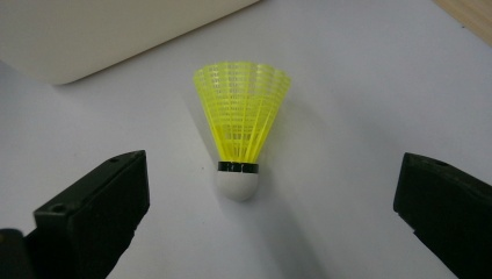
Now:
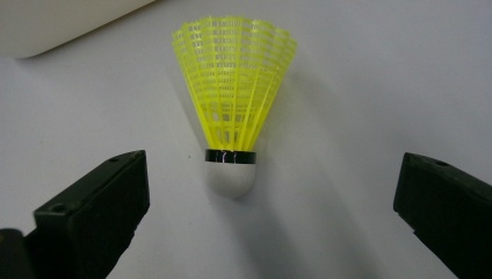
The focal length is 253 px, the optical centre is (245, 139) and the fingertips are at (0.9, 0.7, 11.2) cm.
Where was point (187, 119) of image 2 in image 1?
[200, 137]
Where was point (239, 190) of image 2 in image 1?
[245, 194]
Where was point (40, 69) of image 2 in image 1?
[73, 93]
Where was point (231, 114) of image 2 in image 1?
[240, 134]
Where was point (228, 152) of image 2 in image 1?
[236, 164]
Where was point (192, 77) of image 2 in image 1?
[209, 105]
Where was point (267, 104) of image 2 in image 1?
[268, 126]
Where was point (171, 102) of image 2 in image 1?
[186, 123]
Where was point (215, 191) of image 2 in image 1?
[225, 195]
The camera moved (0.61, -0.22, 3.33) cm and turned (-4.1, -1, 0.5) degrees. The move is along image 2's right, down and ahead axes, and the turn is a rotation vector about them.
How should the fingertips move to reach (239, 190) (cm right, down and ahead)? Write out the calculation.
In image 1: (245, 194)
Lens distortion: small
Corrected for the turn = (245, 194) rotated by (4.1, 1, -0.5) degrees = (250, 175)
Parallax in y = 175 - 190 = -15 px
Pixels from centre = 175 - 139 = 36 px
Depth = (focal length · move down - pixels from centre · move ahead) / parallax = (253 · (-0.22) - 36 · 3.33) / (-15) = (-55.66 - 119.88) / (-15) = -175.54 / (-15) = 11.7 cm
Right of the camera = (x - centre x) · depth / focal length = (239 - 245) · 11.7 / 253 = -0.3 cm
Down from the camera = (y - centre y) · depth / focal length = (190 - 139) · 11.7 / 253 = 2.4 cm
Offset = (right, down, depth) - fingertips = (-0.3, 2.4, 11.7) - (0.9, 0.7, 11.2) = (-1.2, 1.7, 0.5) cm
Between the fingers? maybe
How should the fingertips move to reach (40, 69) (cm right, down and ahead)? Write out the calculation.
In image 1: (73, 93)
Lens distortion: small
Corrected for the turn = (73, 93) rotated by (4.1, 1, -0.5) degrees = (76, 76)
Parallax in x = 76 - 40 = 36 px
Pixels from centre = 76 - 245 = -169 px
Depth = (focal length · move right - pixels from centre · move ahead) / parallax = (253 · 0.61 - (-169) · 3.33) / 36 = (154.33 - (-562.77)) / 36 = 717.1 / 36 = 19.9 cm
Right of the camera ≈ -16.3 cm
Down from the camera ≈ -5.6 cm
Offset = (right, down, depth) - fingertips = (-16.3, -5.6, 19.9) - (0.9, 0.7, 11.2) = (-17.2, -6.3, 8.7) cm
Between the fingers? no
